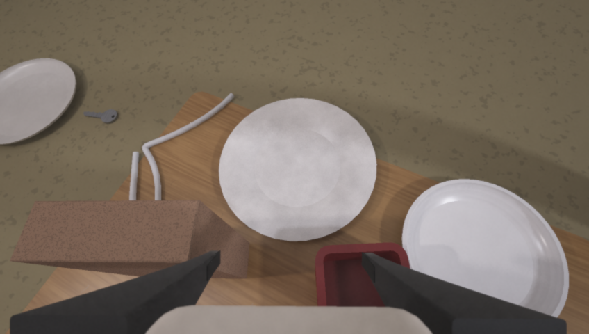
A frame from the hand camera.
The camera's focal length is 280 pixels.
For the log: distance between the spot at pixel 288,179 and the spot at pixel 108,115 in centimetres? 26
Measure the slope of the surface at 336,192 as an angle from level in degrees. 25
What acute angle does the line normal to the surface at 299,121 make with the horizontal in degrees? 65
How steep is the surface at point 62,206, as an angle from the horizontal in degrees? 0
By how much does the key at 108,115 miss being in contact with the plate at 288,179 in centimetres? 16
